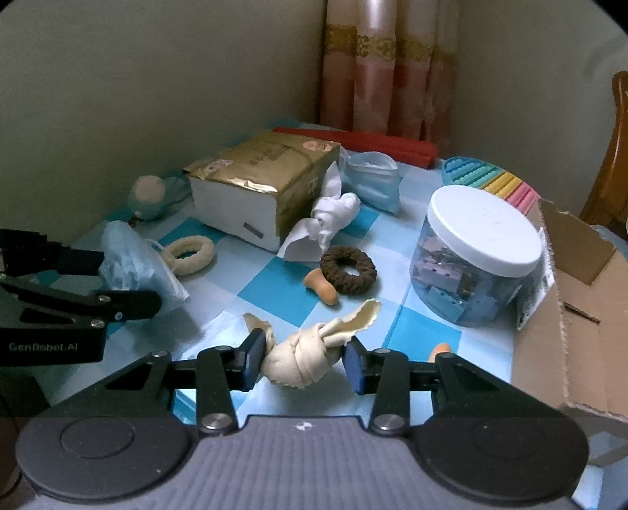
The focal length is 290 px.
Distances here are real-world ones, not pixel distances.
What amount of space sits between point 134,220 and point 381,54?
502 mm

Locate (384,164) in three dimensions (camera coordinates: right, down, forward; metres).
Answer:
(0.088, -0.116, 0.300)

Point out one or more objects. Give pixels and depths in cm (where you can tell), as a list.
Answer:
- knotted cream cloth (304, 353): 12.8 cm
- clear jar (481, 255)

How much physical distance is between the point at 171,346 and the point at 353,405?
0.13 metres

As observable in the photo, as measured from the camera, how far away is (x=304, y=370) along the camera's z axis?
12.7 cm

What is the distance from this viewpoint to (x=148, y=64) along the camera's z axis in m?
0.25

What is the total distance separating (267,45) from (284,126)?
16.9cm

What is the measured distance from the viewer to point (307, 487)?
0.126 ft

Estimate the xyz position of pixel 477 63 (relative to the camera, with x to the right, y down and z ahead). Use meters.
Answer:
(0.626, -0.747, 0.717)

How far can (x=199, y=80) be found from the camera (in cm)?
33.3

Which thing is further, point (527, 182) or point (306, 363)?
point (527, 182)

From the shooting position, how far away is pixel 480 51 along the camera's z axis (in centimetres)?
67.9

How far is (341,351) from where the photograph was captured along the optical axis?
134 millimetres

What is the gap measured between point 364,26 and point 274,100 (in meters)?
0.24

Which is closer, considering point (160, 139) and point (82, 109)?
point (82, 109)

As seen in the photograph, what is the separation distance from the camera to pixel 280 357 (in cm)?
12.9

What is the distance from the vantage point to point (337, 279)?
22.1 cm

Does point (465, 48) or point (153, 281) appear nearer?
point (153, 281)
